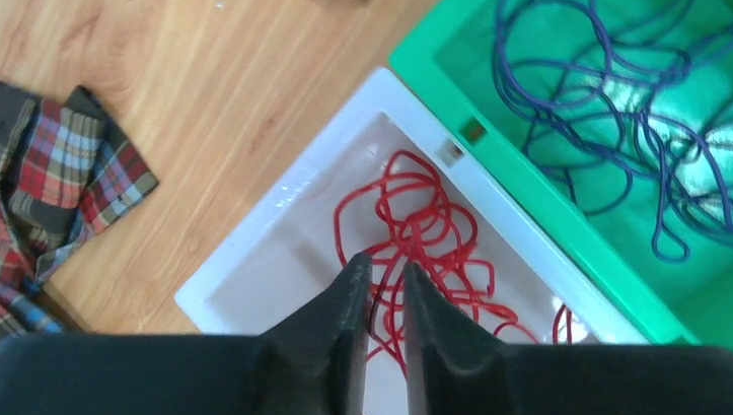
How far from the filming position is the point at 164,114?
0.25m

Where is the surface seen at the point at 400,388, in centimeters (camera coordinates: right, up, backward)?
(1.8, -9.1, -21.9)

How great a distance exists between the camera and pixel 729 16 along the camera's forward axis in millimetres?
167

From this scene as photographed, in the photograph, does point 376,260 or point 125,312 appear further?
point 125,312

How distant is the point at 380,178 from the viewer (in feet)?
0.62

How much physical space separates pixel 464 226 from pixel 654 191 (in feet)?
0.28

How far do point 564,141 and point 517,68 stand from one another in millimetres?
39

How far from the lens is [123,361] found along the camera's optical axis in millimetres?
34

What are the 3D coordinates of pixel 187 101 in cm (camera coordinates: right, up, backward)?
(-9.9, 5.9, -24.8)

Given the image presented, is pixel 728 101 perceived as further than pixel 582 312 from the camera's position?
Yes

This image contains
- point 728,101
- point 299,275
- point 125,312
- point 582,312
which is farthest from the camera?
point 125,312

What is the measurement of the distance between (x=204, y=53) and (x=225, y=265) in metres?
0.13

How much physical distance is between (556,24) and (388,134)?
0.09 m

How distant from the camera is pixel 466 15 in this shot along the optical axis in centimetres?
12.6

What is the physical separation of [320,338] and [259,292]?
4.68 inches

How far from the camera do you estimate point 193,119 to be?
0.25 metres

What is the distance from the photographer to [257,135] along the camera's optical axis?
9.42 inches

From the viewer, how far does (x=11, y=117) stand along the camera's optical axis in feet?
0.88

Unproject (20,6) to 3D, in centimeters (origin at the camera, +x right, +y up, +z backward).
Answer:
(-20.6, 12.0, -27.0)

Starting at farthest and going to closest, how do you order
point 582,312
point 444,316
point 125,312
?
point 125,312
point 582,312
point 444,316

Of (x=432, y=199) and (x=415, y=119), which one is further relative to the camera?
(x=432, y=199)

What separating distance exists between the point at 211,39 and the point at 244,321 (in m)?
0.15

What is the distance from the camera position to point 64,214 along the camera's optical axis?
0.27 metres
